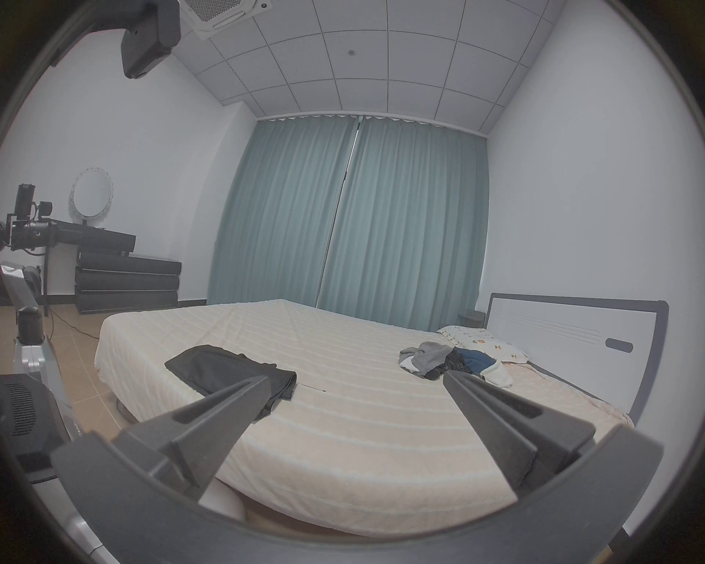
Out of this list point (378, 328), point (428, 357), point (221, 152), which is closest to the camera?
point (428, 357)

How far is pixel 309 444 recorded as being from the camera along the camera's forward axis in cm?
28.6

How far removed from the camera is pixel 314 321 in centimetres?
126.1

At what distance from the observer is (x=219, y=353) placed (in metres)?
0.481

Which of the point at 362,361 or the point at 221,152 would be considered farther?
the point at 221,152

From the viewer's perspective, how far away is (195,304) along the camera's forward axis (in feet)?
6.794

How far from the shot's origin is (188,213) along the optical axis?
182.4 cm

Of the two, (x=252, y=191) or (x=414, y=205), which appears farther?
(x=252, y=191)

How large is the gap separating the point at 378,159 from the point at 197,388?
2.447 metres

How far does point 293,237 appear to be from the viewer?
2098mm

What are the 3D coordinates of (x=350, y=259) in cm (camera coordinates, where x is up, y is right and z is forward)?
(24.1, -1.7, 200.3)

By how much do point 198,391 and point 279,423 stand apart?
199mm

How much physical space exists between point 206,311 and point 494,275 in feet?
7.438

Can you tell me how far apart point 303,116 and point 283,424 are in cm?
326.9

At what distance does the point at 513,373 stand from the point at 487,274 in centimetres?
123.6

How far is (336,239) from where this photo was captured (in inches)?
79.91

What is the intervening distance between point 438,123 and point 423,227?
1.474 metres

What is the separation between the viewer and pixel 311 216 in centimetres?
207.4

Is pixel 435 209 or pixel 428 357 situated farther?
pixel 435 209

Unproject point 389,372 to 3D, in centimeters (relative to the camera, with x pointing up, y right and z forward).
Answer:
(-34.1, 14.1, 67.4)

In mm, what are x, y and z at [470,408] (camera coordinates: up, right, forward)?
(-54, 51, 64)

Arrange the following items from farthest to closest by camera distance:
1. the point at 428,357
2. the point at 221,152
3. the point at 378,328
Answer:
the point at 221,152, the point at 378,328, the point at 428,357

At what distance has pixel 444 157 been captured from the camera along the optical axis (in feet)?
6.143
